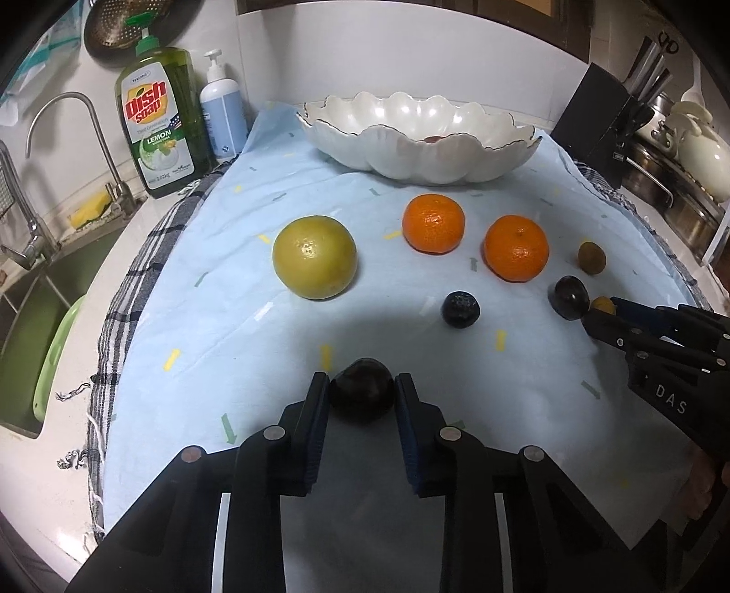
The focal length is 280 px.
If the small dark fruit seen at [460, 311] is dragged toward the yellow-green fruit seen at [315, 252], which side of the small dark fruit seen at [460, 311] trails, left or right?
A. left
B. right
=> B
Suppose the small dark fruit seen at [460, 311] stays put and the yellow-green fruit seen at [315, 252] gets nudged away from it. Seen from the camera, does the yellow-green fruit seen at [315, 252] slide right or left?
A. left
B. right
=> A
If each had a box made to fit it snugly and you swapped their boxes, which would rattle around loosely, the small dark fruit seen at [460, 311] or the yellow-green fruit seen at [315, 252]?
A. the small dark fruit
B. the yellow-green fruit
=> A
